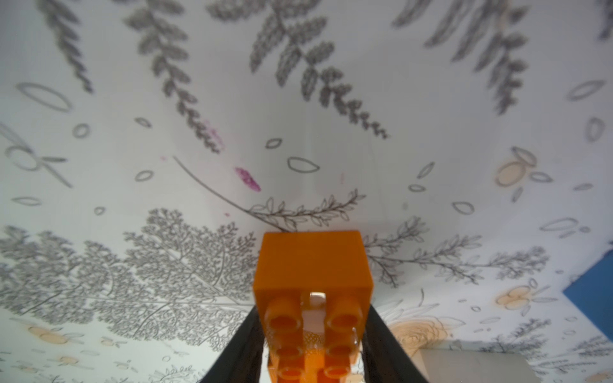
Q1. From where this photo was taken, how far away is the spot at pixel <453, 239>? No need to be exact. Tell me briefly.
A1. From the lens, the spot at pixel <453, 239> is about 7 cm away.

Q2. Along the viewing direction, how far away is the spot at pixel <112, 222>? No need to be exact. Tell me briefly.
A2. The z-distance from the camera to the spot at pixel <112, 222> is 7 cm.

Q3. How far is the spot at pixel <415, 182> from me, looking through this camera? No need to be exact. Tell me briefly.
A3. Relative to the camera, the spot at pixel <415, 182> sits at a depth of 6 cm.

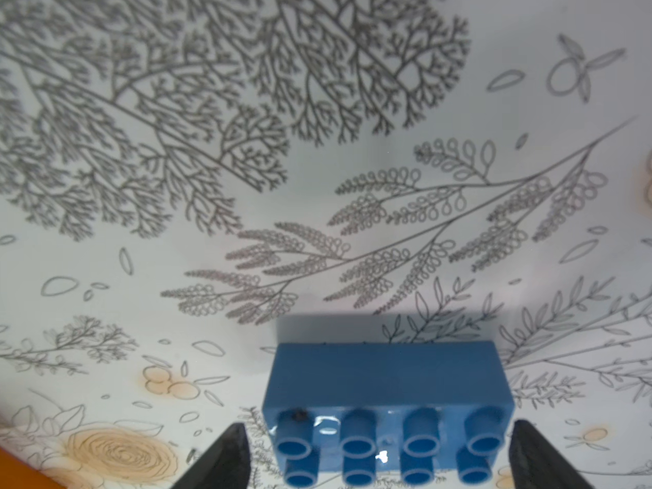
Q4. From where this photo was taken, how far away is the spot at pixel <66, 175>? No need to be exact. Tell me briefly.
A4. From the lens, the spot at pixel <66, 175> is about 8 cm away.

Q5. Along the viewing direction, how far away is the spot at pixel <18, 86>? No need to be exact. Tell me briefly.
A5. The z-distance from the camera to the spot at pixel <18, 86> is 7 cm.

Q6. How far is the spot at pixel <178, 469> from me, looking through this camera? No need to be exact. Tell me briefly.
A6. Relative to the camera, the spot at pixel <178, 469> sits at a depth of 15 cm.

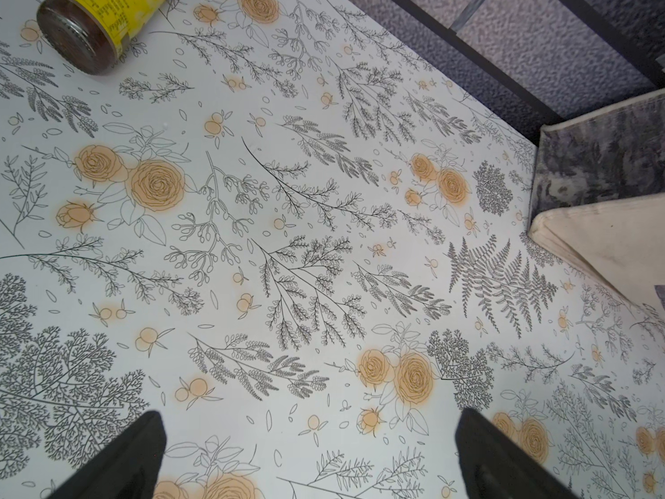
Q7. From where this photo was taken, how far away is the spot at pixel <7, 98>? No need to be exact. Tell me briefly.
A7. From the lens, the spot at pixel <7, 98> is about 19 cm away.

Q8. Along the viewing direction, how far away is the jar at <95, 28>? No need to be exact. Tell me briefly.
A8. The z-distance from the camera to the jar at <95, 28> is 19 cm.

Q9. How far is the spot at pixel <30, 395> from me, looking through this camera? No need to be exact. Tell me briefly.
A9. Relative to the camera, the spot at pixel <30, 395> sits at a depth of 16 cm.

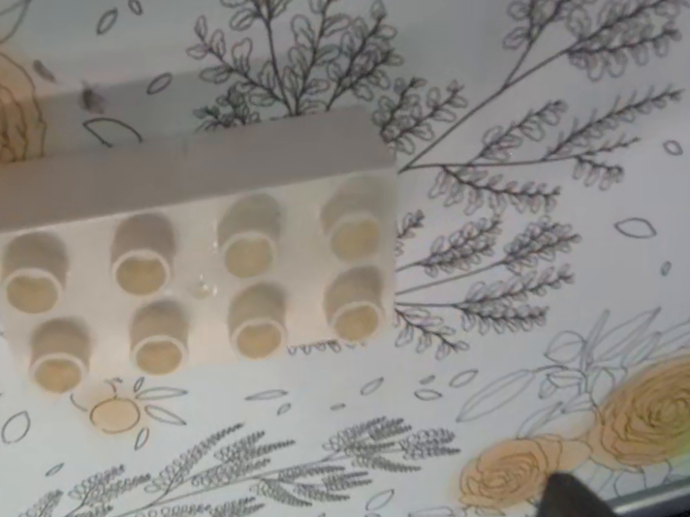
Q10. From where this photo was taken, how far away is the spot at pixel <221, 197>? No need to be exact. Tell me briefly.
A10. From the lens, the spot at pixel <221, 197> is about 9 cm away.

Q11. Along the viewing direction, how far away is the white brick at <190, 260>? No need to be exact. Tell me briefly.
A11. The z-distance from the camera to the white brick at <190, 260> is 10 cm.

Q12. How far is the spot at pixel <106, 247> from me, looking through this camera? No need to be exact. Tell me briefly.
A12. Relative to the camera, the spot at pixel <106, 247> sits at a depth of 9 cm.

